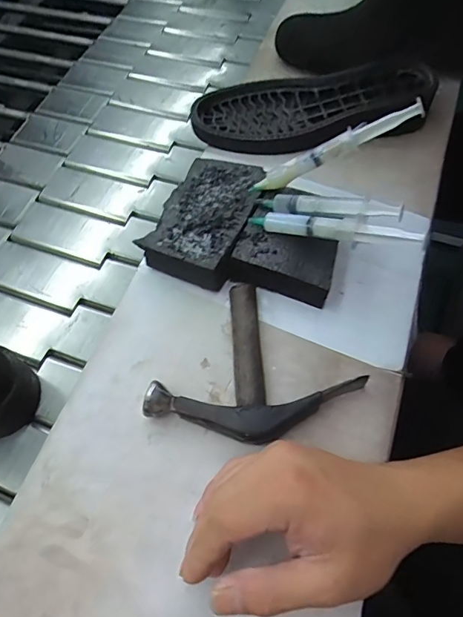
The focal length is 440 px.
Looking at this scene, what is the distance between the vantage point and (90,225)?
1.708ft

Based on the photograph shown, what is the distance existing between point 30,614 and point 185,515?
0.12 m

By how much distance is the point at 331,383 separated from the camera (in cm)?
35.1

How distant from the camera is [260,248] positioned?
38.3 centimetres

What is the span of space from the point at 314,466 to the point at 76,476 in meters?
0.18

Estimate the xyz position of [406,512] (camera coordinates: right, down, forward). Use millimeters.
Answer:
(98, 115, 249)

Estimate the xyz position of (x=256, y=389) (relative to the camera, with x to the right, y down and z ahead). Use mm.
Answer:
(19, 62, 337)

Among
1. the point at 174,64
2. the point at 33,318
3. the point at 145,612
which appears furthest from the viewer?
the point at 174,64

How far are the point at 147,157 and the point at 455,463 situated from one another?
1.571 ft

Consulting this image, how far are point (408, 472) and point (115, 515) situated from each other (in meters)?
0.20

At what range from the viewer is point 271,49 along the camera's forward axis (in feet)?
1.81

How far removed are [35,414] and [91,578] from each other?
0.548ft

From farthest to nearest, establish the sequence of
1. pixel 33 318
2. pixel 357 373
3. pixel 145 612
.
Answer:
1. pixel 33 318
2. pixel 357 373
3. pixel 145 612

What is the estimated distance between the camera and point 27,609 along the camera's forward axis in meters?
0.28

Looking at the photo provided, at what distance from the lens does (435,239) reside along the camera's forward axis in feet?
3.90

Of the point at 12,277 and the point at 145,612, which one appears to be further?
the point at 12,277

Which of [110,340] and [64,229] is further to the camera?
[64,229]

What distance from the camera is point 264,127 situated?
1.624 ft

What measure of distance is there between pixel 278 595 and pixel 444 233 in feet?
3.75

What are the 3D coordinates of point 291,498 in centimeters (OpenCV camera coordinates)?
(3.2, 10.2, 23.6)

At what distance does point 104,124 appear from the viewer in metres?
0.61

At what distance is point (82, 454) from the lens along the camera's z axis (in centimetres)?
33.1

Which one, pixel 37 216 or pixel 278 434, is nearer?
pixel 278 434
